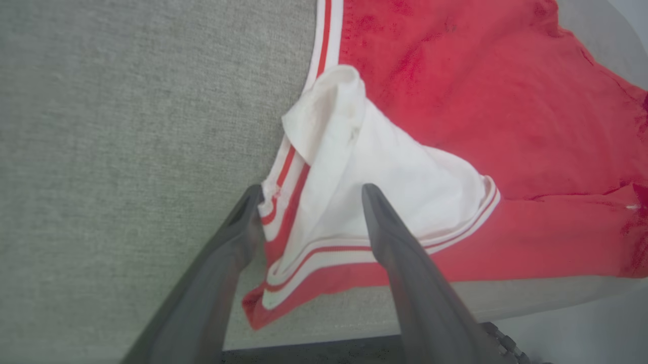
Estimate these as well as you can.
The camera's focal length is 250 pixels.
Q1. Estimate how far from the lens the surface at (477, 96) is. (Unit: cm)
A1. The distance between the lens and the surface at (477, 96) is 17.9 centimetres.

Q2. the depth at the surface at (383, 215) (cm)?
A2. The surface at (383, 215) sits 8.4 centimetres from the camera.

Q3. Which is closer: the surface at (386, 120), the surface at (489, 297)?
A3. Looking at the surface at (386, 120) and the surface at (489, 297), the camera sits closer to the surface at (386, 120).

Q4. What's the range from the camera to the surface at (56, 81) (cm)?
A4. In camera coordinates, the surface at (56, 81) has a depth of 9.7 centimetres.

Q5. Along the viewing direction, how far away is the surface at (85, 328) (cm)?
A5. The distance between the lens and the surface at (85, 328) is 9.7 centimetres.

Q6. From the surface at (290, 301), how far is the surface at (489, 297) (cm)?
A6. Between the surface at (290, 301) and the surface at (489, 297), the distance is 16.6 centimetres.

